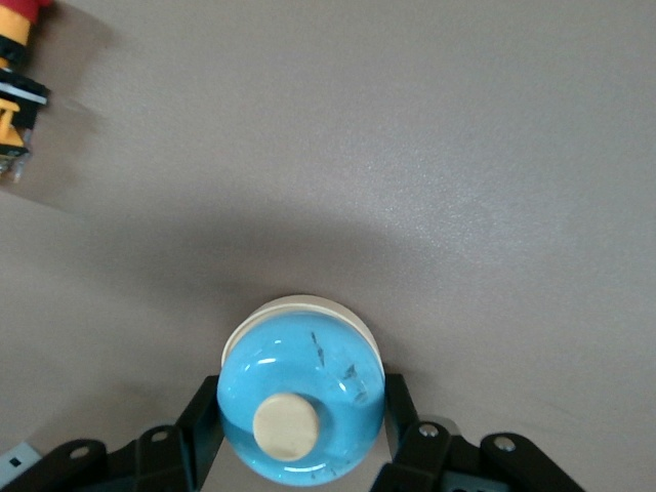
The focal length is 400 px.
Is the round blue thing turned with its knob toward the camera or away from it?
Its knob is turned toward the camera.

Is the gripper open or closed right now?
The gripper is open, with its two black fingers spread apart.

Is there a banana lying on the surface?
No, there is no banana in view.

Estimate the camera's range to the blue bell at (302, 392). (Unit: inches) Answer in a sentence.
The estimated depth of the blue bell at (302, 392) from the camera is 4.8in.

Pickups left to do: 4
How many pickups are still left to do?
There are 4 pickups left to do.

